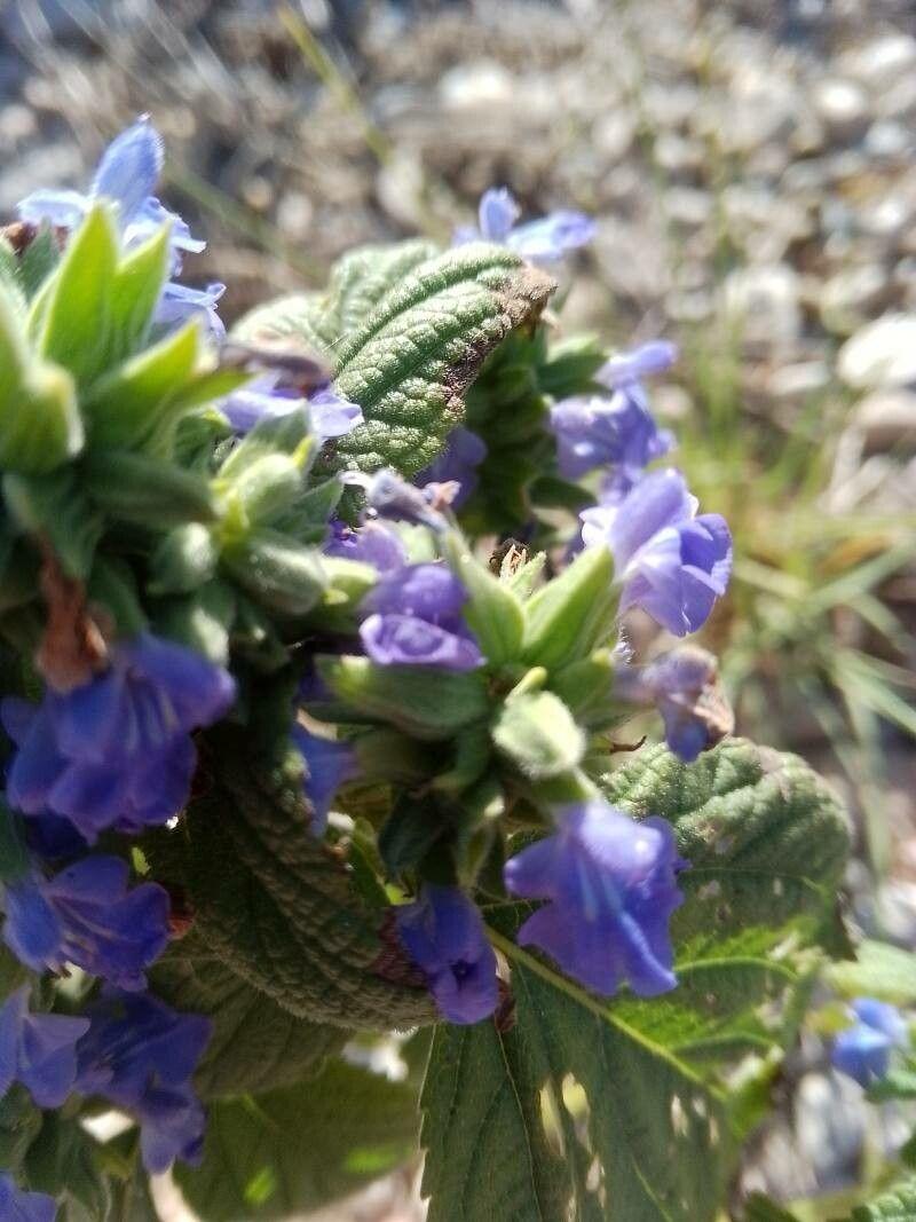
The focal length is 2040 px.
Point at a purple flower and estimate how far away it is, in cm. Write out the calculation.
Position in the image: (134, 218)
Edge pixels: (97, 166), (224, 332)
Size in the image = sqrt((224 - 97)^2 + (332 - 166)^2) = 209 px
Real size: about 1.7 cm
Distance from the camera = focal length * real size / size in the image = 2040 * 1.7 / 209 = 16.6 cm
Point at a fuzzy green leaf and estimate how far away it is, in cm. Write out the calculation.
Position in the image: (278, 891)
Edge pixels: (207, 740), (364, 1027)
Size in the image = sqrt((364 - 207)^2 + (1027 - 740)^2) = 327 px
Real size: about 2.5 cm
Distance from the camera = focal length * real size / size in the image = 2040 * 2.5 / 327 = 15.6 cm
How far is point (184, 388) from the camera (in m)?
0.138
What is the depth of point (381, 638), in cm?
14.4
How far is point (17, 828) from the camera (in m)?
0.152
